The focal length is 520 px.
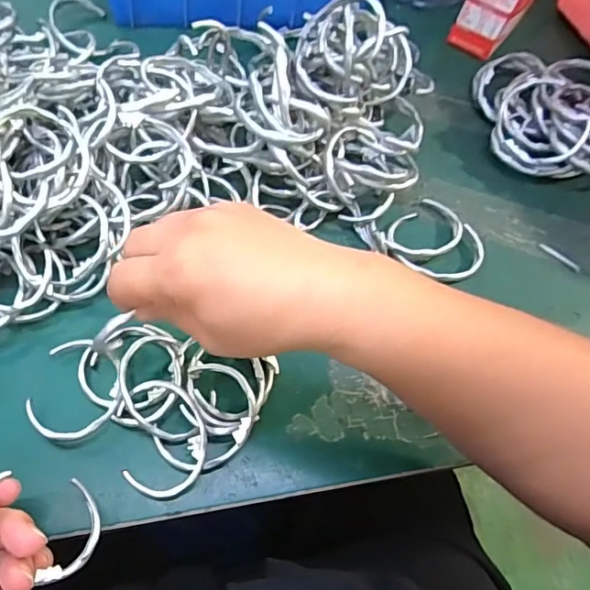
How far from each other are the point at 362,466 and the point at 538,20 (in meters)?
0.463

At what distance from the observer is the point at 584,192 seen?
1.573ft

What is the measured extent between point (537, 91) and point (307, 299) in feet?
1.117

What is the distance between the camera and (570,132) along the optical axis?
0.461 meters

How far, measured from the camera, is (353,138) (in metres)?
0.425

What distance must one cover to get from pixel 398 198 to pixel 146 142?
0.194 meters

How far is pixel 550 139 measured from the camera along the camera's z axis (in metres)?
0.463

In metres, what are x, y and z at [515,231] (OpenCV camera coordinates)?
(0.155, -0.042, 0.439)

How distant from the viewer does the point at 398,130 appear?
46.0cm

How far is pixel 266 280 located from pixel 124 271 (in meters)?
0.067

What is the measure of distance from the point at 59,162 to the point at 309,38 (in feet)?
0.654

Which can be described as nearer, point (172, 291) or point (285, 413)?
point (172, 291)

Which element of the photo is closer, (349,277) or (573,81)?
(349,277)

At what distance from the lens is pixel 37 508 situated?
265 mm

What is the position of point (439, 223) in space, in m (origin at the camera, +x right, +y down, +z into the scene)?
(0.100, -0.049, 0.431)

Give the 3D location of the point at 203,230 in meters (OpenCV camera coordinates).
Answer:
(-0.043, -0.028, 0.238)

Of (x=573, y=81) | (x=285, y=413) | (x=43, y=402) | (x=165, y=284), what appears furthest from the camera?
(x=573, y=81)

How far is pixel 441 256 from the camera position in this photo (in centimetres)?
41.2

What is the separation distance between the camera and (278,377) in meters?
0.344

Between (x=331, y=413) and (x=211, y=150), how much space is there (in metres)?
0.190

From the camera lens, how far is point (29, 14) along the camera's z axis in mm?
463

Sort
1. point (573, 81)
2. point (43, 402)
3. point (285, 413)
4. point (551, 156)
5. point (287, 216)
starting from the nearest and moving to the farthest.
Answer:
point (43, 402) → point (285, 413) → point (287, 216) → point (551, 156) → point (573, 81)

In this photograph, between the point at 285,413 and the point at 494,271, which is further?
the point at 494,271
